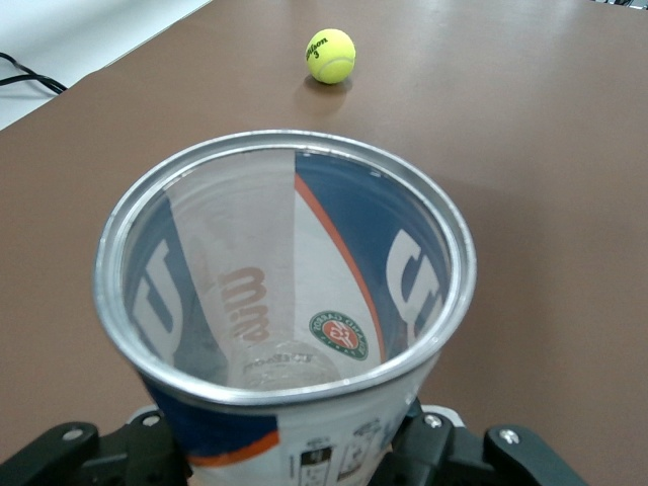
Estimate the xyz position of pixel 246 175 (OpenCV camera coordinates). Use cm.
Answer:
(-2.4, -2.1, 11.7)

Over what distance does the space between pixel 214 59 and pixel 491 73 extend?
41.7cm

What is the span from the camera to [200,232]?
11.7cm

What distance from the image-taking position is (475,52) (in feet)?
2.107

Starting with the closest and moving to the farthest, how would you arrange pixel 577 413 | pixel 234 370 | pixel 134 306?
pixel 134 306 → pixel 234 370 → pixel 577 413

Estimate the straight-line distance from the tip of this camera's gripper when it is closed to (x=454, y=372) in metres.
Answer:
0.158

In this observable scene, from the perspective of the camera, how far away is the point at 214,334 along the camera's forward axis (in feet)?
0.462

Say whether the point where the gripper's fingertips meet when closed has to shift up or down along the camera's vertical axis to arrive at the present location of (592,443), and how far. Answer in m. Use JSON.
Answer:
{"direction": "down", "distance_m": 0.067}

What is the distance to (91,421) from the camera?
0.801ft

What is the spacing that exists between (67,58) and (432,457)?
0.695 metres

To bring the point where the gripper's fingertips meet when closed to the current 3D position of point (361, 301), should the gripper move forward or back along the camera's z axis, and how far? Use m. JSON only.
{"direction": "back", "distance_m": 0.023}

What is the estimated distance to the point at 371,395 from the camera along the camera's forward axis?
0.069 metres

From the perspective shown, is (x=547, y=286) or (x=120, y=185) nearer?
(x=547, y=286)

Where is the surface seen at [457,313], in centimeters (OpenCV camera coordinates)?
(2.6, 1.3, 8.0)

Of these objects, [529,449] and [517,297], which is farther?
[517,297]

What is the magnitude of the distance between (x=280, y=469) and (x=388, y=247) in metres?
0.067

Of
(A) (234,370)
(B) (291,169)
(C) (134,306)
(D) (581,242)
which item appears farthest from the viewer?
(D) (581,242)

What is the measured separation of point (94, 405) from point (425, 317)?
24.2 cm

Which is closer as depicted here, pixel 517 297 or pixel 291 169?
pixel 291 169

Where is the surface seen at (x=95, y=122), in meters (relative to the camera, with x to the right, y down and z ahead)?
(-0.268, -0.145, 0.451)

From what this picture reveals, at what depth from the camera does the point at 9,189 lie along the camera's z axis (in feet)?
1.216

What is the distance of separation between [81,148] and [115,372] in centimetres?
27.2

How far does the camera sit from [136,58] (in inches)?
21.99

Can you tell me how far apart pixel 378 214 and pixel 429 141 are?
38.4 cm

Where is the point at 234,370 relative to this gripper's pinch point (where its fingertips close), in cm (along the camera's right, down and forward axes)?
(-2.8, -1.1, -0.2)

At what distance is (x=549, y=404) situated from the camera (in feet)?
0.888

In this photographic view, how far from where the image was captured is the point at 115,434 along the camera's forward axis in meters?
0.113
